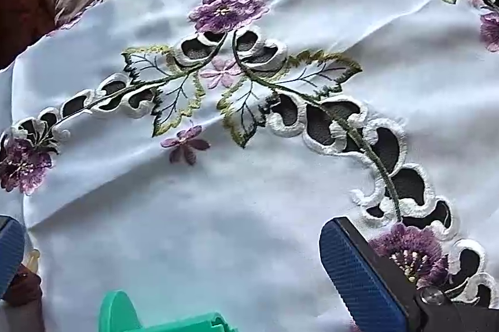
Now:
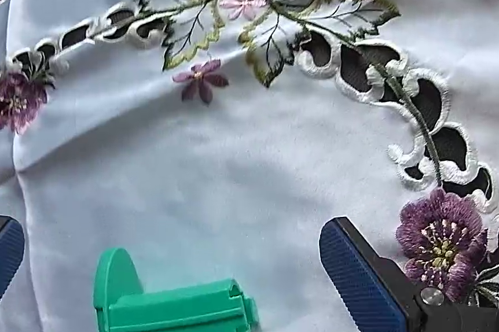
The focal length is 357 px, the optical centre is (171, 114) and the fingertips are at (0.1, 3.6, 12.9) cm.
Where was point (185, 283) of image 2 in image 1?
[177, 317]
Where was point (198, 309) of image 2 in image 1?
out of view
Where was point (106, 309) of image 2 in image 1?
out of view
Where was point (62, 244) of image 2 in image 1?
[69, 291]
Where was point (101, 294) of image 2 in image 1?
[104, 328]
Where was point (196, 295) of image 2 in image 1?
[187, 325]
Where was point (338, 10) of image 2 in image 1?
[305, 72]
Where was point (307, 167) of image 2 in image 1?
[280, 214]
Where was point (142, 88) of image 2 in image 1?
[134, 153]
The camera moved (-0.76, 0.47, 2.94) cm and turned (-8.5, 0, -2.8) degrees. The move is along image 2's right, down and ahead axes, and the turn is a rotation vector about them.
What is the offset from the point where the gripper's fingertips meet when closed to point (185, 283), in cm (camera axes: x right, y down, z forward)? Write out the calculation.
In image 1: (177, 317)
Lens distortion: too large to triangulate
Estimated depth ≈ 15.3 cm
Right of the camera ≈ 0.7 cm
Down from the camera ≈ 7.9 cm
Offset = (right, down, depth) - fingertips = (0.7, 7.9, 15.3) - (0.1, 3.6, 12.9) = (0.6, 4.3, 2.4) cm
Is that point where the fingertips would close? no
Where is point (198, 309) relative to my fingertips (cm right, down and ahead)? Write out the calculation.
In image 1: out of view, so can't triangulate
Estimated depth ≈ 11.6 cm
Right of the camera ≈ 1.0 cm
Down from the camera ≈ 7.1 cm
Offset = (right, down, depth) - fingertips = (1.0, 7.1, 11.6) - (0.1, 3.6, 12.9) = (0.9, 3.5, -1.3) cm
Is that point where the fingertips would close? no
